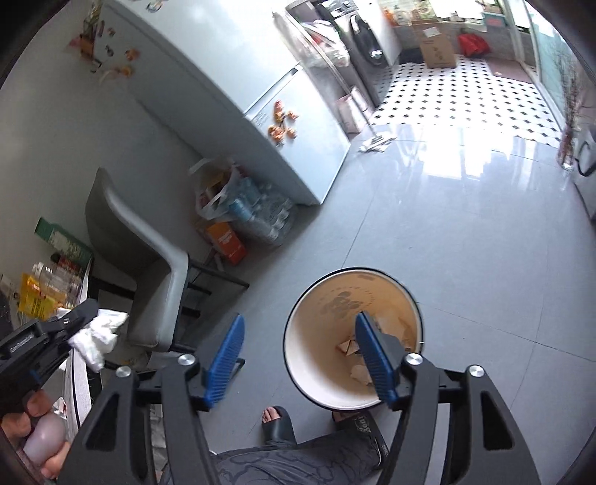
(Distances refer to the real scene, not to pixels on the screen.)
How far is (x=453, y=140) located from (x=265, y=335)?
128.4 centimetres

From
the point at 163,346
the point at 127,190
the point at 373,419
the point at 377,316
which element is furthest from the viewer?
the point at 127,190

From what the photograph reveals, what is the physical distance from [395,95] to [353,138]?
59.3cm

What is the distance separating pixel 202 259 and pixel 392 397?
52.53 inches

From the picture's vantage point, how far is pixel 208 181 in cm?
106.0

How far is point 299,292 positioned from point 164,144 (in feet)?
3.271

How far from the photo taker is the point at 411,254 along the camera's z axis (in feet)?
2.453

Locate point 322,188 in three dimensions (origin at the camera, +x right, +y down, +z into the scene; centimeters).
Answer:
(11.7, -32.4, 105.7)

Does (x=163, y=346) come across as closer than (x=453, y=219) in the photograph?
Yes

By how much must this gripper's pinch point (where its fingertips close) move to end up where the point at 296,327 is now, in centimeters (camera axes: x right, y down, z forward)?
(-0.3, 9.6, 28.5)

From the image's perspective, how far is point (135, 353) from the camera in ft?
3.190

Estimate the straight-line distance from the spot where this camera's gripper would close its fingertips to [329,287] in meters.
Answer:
0.304

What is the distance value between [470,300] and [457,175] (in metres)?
0.540

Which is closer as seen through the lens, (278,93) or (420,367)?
(420,367)

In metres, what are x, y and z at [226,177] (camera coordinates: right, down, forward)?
(-0.344, -0.377, 1.020)

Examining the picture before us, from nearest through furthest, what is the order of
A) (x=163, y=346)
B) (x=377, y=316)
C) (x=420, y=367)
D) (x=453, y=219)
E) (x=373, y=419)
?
(x=420, y=367)
(x=377, y=316)
(x=373, y=419)
(x=163, y=346)
(x=453, y=219)

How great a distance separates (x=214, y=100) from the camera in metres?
0.639

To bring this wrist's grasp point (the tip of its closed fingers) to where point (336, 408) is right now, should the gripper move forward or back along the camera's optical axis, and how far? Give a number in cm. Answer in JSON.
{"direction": "forward", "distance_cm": 16.1}

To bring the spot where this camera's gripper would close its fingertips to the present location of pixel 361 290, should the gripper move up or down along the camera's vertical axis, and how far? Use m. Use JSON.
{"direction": "down", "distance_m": 0.030}

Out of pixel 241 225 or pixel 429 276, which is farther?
pixel 241 225

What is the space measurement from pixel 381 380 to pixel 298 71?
3.696 ft

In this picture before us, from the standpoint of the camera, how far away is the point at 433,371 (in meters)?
0.064

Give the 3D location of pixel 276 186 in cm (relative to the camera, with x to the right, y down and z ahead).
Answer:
(-10.4, -33.3, 106.3)

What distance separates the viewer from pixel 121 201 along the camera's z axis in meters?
0.589

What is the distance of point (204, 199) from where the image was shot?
1.027 m

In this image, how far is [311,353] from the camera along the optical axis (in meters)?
0.435

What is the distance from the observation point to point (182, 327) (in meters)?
1.239
